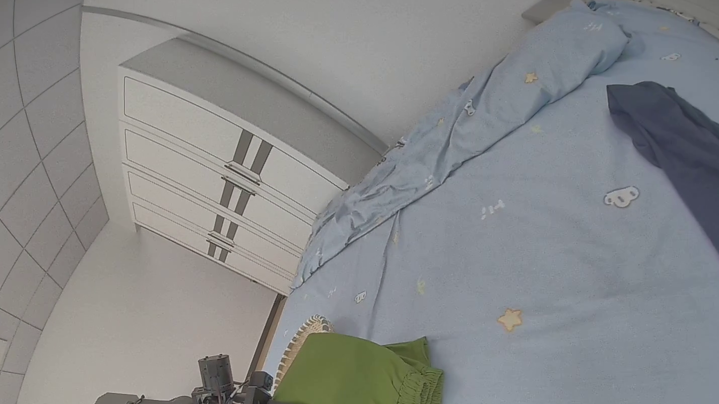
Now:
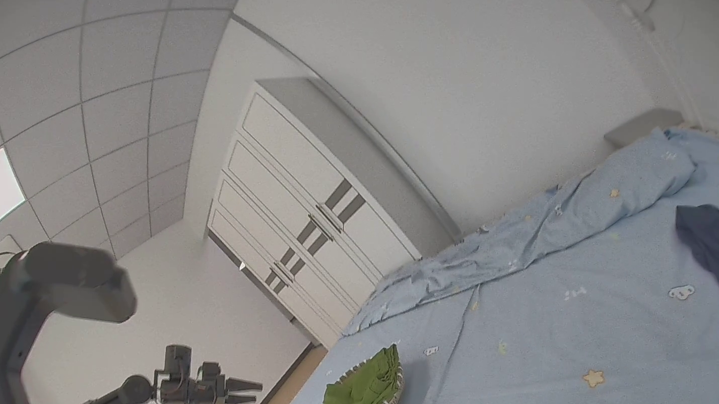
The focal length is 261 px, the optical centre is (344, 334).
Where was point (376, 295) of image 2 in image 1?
[311, 240]
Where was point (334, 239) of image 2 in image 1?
[256, 193]
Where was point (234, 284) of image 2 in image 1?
[183, 265]
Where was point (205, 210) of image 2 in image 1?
[126, 204]
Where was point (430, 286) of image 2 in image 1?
[354, 221]
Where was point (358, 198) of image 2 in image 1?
[264, 144]
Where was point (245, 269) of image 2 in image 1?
[186, 248]
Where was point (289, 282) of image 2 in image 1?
[230, 247]
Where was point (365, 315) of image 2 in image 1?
[305, 263]
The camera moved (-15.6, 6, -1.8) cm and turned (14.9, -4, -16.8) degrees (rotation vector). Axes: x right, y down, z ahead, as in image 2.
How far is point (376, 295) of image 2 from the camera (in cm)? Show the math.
Match in image 1: (311, 240)
Lens distortion: small
Without the rotation = (311, 240) rotated by (-14.9, 4, 16.8) degrees = (348, 308)
Parallax in x = 348 − 376 = -28 px
Pixels from centre = 348 − 344 = 4 px
Depth = (focal length × move right − pixels from centre × move ahead) ÷ parallax = (261 × (-15.6) − 4 × (-1.8)) ÷ (-28) = (-4071.6 − (-7.2)) ÷ (-28) = -4064.4 ÷ (-28) = 145.2 cm
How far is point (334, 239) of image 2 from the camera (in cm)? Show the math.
Match in image 1: (256, 193)
Lens distortion: too large to triangulate
Depth ≈ 173.7 cm
